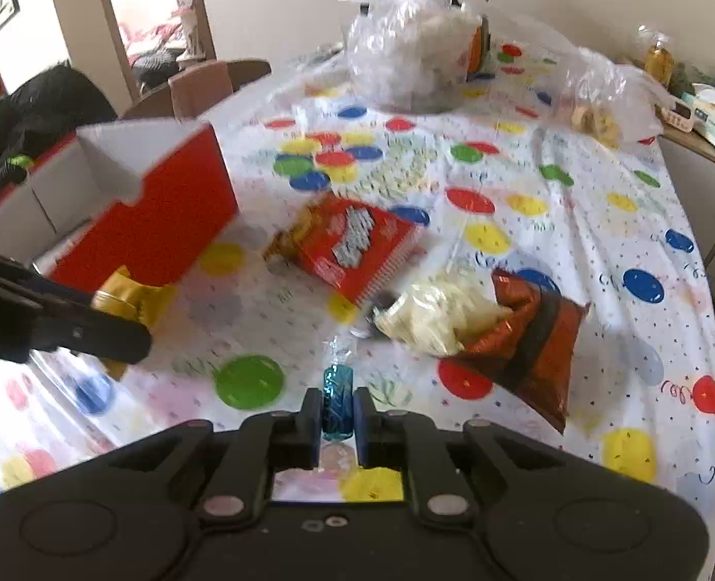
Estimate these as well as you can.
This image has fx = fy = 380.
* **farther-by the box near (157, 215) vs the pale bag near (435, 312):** 5 centimeters.
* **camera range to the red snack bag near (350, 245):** 31 centimeters.
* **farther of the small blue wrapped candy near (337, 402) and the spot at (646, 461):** The spot at (646, 461).
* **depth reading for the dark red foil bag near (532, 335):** 21 centimeters.
